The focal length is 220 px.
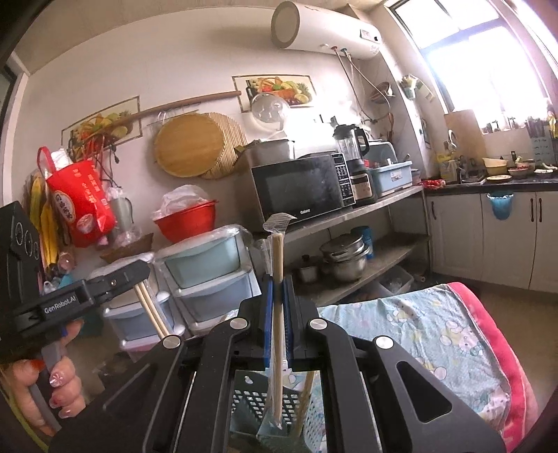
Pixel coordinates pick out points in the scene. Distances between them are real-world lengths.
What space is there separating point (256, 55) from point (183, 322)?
167.0 centimetres

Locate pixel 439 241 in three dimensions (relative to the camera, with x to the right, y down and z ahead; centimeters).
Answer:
(112.5, 8.6, 117.1)

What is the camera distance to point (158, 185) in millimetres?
977

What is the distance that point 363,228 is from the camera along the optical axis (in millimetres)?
1189

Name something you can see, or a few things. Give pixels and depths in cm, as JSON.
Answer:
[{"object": "basket", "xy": [258, 400], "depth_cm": 24.5}]

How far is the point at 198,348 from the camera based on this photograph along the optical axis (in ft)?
0.221

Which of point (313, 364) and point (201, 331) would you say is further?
point (201, 331)

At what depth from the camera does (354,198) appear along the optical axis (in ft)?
3.245

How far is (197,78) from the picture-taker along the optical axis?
1007mm

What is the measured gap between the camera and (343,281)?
3.325 feet

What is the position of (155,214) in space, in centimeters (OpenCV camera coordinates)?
(-50.0, -5.9, 77.5)

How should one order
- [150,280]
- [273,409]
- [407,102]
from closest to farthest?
[273,409] → [150,280] → [407,102]

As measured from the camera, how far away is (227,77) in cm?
107.5

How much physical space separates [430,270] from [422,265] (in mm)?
77

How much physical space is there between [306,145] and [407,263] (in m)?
1.085

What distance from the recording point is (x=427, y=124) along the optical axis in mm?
1374

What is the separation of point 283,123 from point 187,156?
1.868 ft

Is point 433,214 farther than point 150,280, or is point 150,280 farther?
point 433,214
